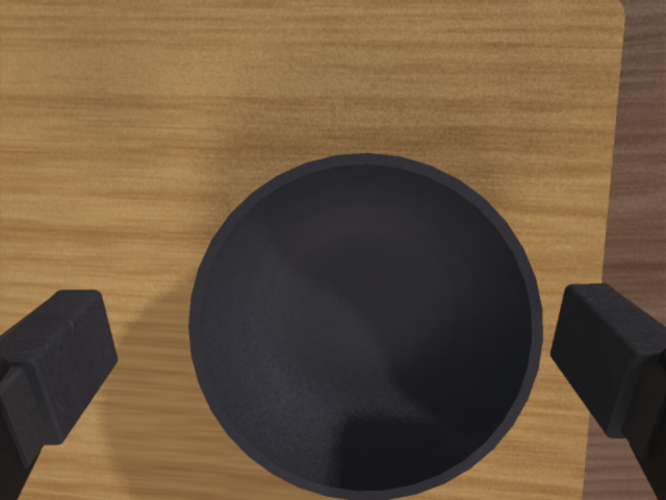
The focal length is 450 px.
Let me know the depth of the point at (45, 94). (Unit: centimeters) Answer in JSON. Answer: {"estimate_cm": 15.4}
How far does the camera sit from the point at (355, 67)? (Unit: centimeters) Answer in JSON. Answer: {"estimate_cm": 14.8}
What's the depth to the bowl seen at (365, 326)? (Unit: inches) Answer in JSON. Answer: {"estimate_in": 5.9}
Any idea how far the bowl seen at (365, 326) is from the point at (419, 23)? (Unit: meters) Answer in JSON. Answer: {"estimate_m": 0.100}
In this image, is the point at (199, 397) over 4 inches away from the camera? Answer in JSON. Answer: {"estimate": true}
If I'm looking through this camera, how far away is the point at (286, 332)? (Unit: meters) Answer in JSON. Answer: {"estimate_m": 0.152}
